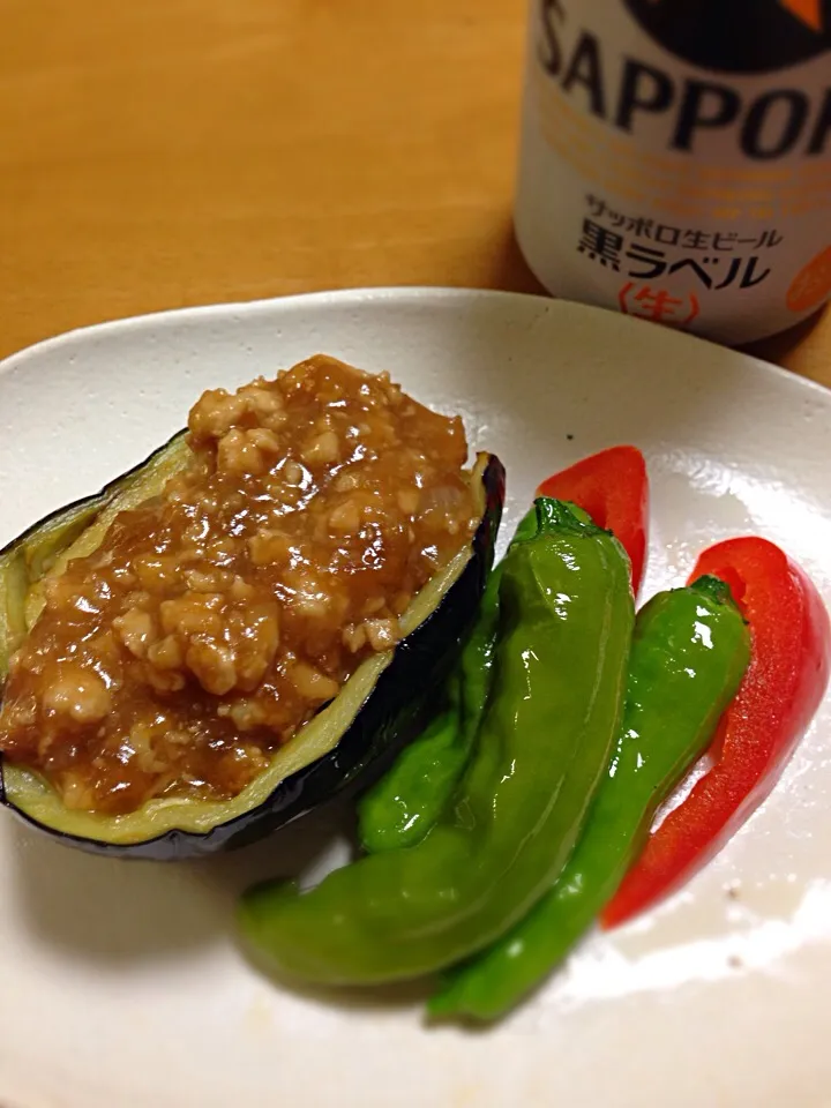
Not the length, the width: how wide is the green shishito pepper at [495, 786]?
1.8 cm
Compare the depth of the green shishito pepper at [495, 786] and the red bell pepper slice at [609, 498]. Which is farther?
The red bell pepper slice is the more distant one.
